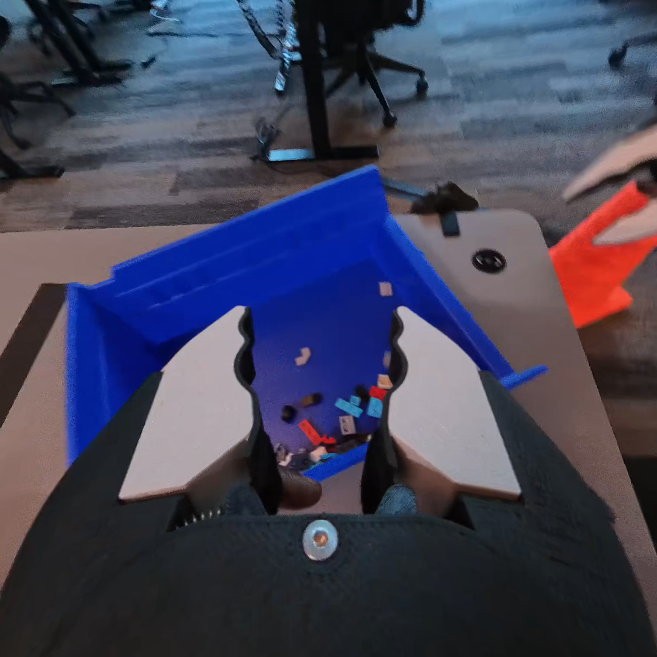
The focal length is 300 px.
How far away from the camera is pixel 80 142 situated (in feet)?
6.135

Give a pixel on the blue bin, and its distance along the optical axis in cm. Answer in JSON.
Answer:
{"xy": [235, 260], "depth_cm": 28.4}

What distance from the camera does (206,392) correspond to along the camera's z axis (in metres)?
0.082

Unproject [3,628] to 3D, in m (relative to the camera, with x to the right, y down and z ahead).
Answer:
(-0.047, 0.043, 0.042)

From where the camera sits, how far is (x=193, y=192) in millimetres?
1556

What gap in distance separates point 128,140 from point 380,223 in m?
2.230

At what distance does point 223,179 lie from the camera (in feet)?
5.170

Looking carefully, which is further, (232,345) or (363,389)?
(363,389)

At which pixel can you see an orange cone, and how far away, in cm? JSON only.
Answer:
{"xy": [603, 267], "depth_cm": 88.6}

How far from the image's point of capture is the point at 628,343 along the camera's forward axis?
3.252ft

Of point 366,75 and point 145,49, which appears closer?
point 366,75

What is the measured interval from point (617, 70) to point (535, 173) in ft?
3.155

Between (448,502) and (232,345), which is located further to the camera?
(232,345)

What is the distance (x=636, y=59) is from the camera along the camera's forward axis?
1.685 metres

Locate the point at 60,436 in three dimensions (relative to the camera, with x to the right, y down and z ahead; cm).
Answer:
(-26.2, 10.6, 28.9)

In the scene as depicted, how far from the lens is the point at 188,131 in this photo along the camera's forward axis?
1814 mm

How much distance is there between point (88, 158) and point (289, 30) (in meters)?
1.628

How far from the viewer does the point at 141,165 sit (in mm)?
1707

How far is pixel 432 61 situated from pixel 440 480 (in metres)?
2.545
